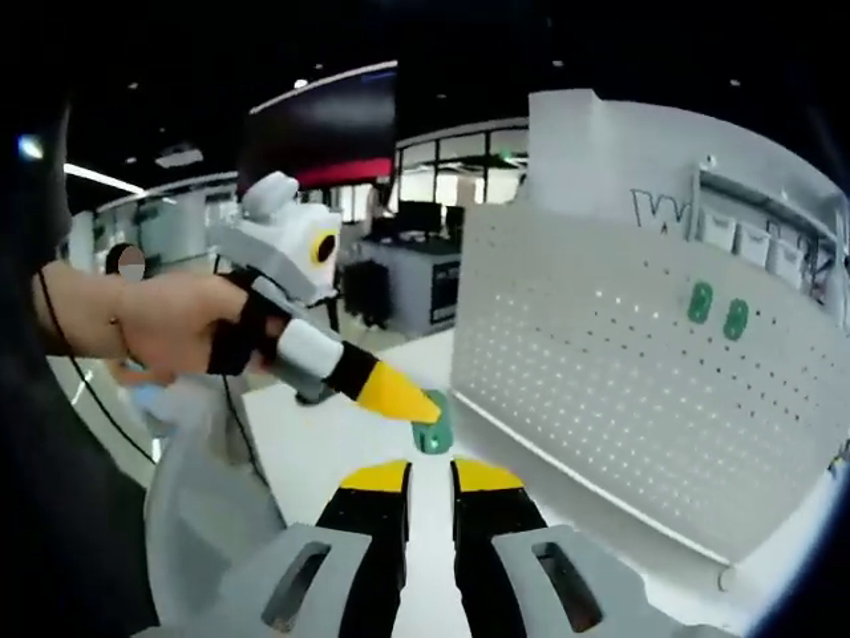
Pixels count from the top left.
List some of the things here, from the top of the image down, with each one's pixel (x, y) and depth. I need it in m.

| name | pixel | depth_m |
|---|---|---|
| large black television | [339, 129] | 0.556 |
| black computer monitor | [454, 214] | 3.785 |
| black computer monitor | [426, 217] | 2.940 |
| black computer monitor | [383, 227] | 2.858 |
| black office chair | [365, 285] | 2.666 |
| green plastic part | [437, 437] | 0.164 |

